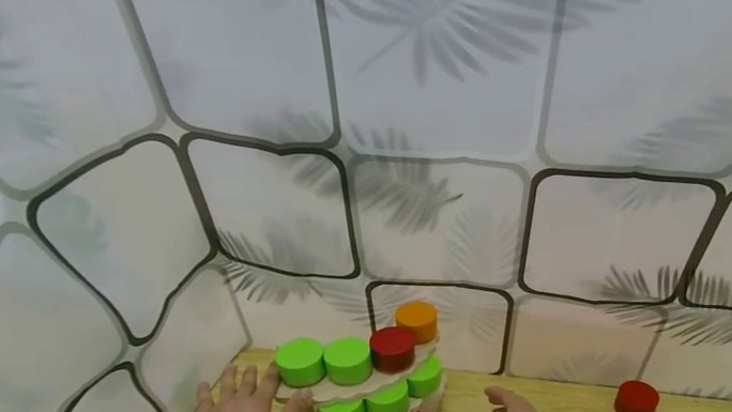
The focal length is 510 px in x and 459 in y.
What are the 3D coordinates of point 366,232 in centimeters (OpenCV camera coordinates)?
(0.1, 3.5, 61.0)

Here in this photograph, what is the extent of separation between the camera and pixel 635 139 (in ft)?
1.50

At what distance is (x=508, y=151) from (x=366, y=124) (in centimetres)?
14.2

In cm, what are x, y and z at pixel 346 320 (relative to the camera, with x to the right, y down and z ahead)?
(-2.7, 17.4, 70.6)

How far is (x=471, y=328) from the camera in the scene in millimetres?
672

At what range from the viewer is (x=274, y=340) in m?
0.77

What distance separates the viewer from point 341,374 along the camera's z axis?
0.58 meters

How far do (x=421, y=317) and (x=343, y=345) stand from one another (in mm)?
108

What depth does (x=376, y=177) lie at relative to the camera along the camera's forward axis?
0.56 m

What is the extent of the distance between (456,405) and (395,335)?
0.16 m

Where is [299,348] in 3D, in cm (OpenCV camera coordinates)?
(-7.6, 18.1, 59.2)

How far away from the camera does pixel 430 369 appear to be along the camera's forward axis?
1.996 feet

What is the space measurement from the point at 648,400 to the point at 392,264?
1.289ft

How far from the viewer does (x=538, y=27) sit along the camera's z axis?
0.43 metres

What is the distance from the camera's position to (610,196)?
1.635 feet

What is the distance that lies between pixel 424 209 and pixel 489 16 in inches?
8.95

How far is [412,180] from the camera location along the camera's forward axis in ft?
1.82
